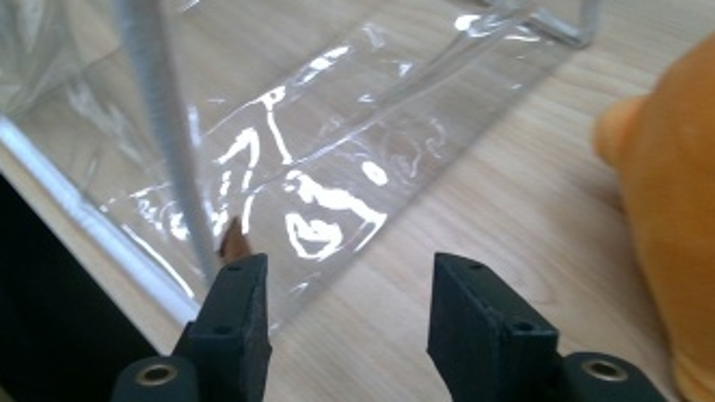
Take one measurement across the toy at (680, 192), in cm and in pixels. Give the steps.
Physical span: about 10.8 cm
Edge pixels: (680, 59), (680, 392)
Span in the image = 392 - 59 = 333 px
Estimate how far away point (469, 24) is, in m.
0.262
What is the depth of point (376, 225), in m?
0.203
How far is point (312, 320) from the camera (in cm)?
18.5
